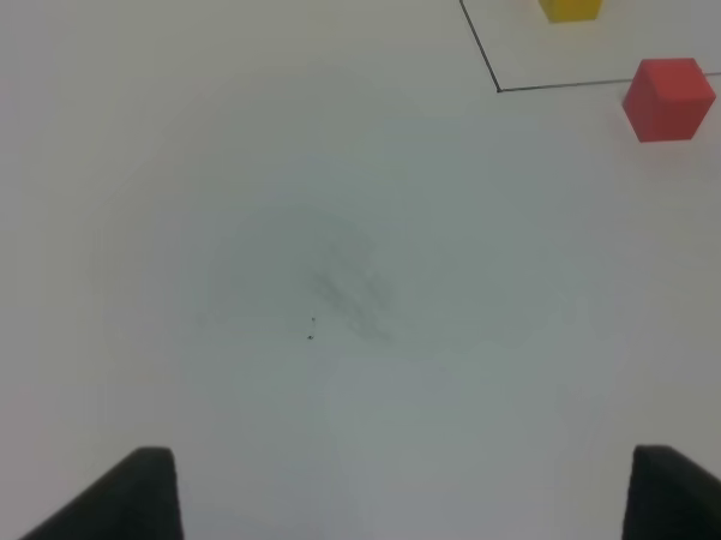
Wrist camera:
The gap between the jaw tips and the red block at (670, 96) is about 42.7 cm.
